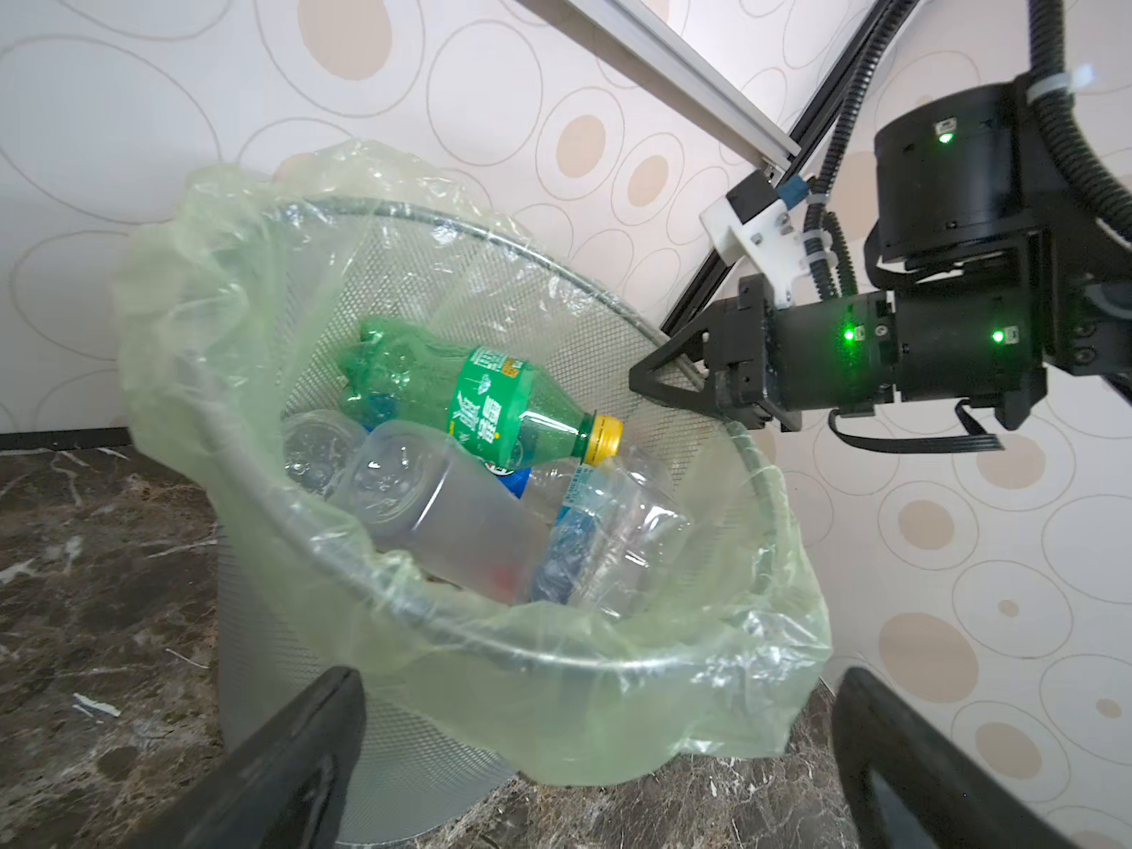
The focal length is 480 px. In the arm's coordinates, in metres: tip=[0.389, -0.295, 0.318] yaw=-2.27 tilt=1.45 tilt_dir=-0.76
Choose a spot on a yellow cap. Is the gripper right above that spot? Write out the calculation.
Yellow cap: pixel (605, 439)
Going straight down, the gripper lands: below the image
Gap right in the image: about 0.035 m
Gap up in the image: about 0.162 m
Image right, in the arm's axes = (cos(yaw), sin(yaw)) = (cos(-2.27), sin(-2.27)) = (-0.644, -0.765)
Image up, in the arm's axes = (-sin(yaw), cos(yaw)) = (0.765, -0.644)
Move = gap right * image right + gap up * image up = 0.035 * (-0.644, -0.765) + 0.162 * (0.765, -0.644) = (0.101, -0.131) m
New position = tip + move = (0.389, -0.295) + (0.101, -0.131) = (0.490, -0.426) m
Length of the move = sqrt(0.101^2 + (-0.131)^2) = 0.165 m
Lined up (within 0.02 m)? 0.165 >= 0.02, so no
